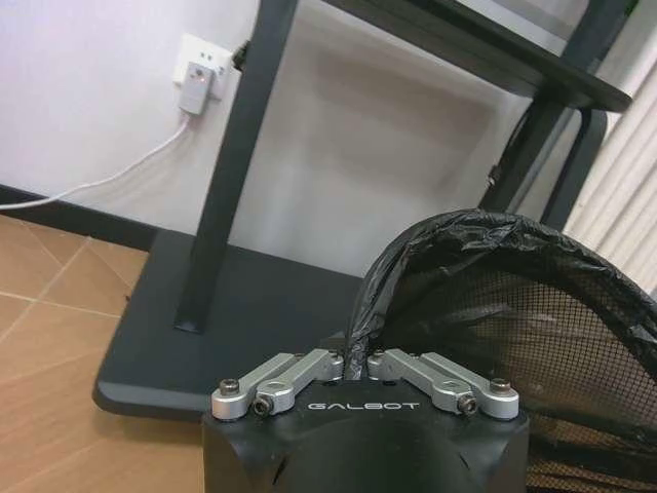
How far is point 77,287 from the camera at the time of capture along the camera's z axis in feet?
2.24

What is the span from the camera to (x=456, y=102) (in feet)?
2.66

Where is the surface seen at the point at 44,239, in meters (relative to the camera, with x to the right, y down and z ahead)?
(-0.540, -0.025, 0.759)

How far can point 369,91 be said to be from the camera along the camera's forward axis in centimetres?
77.6

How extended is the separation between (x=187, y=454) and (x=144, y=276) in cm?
27.5

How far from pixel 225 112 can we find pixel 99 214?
32.9 centimetres

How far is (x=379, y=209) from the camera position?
89.2cm

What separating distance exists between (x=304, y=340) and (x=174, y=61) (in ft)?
1.76

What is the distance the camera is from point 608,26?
672 millimetres

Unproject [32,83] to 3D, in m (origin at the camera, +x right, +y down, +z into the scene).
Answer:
(-0.514, -0.293, 0.693)

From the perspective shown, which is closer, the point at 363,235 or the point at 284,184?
the point at 284,184

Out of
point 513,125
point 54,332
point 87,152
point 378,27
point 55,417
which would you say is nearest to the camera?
point 55,417

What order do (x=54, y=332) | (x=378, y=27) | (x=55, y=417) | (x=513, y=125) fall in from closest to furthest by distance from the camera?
(x=55, y=417), (x=54, y=332), (x=378, y=27), (x=513, y=125)

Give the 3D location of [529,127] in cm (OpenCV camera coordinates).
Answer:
(37.6, -23.5, 75.2)

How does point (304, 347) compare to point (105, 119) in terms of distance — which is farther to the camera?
point (105, 119)

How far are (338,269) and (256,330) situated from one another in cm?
35.8

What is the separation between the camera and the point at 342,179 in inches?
33.38

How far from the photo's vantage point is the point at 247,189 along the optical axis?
0.83 metres

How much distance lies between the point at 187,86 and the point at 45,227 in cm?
40.3

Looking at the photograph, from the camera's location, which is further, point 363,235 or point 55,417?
point 363,235

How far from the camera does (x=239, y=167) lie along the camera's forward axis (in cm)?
51.5

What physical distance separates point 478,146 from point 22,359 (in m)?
0.88

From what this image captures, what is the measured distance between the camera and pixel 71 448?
450 mm
